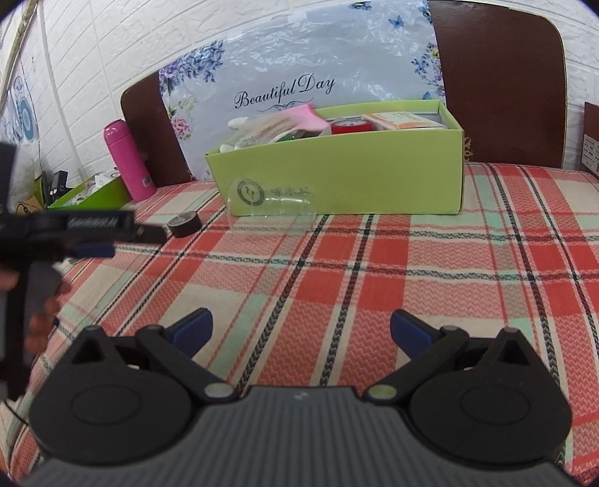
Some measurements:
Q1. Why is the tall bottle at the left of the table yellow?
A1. It's pink, not yellow.

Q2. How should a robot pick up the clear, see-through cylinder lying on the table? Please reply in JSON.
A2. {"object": "clear cylinder", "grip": "gentle, across its sides", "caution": "it may roll or be squashed, and its transparent surface can be hard to see"}

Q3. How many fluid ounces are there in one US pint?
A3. There are 16 US fluid ounces in one US pint.

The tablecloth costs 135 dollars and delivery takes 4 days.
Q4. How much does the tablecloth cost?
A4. The tablecloth costs 135 dollars.

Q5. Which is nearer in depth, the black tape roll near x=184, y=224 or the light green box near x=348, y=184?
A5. the light green box

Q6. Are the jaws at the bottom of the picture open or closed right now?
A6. The gripper is open, with a wide gap between its two jaws.

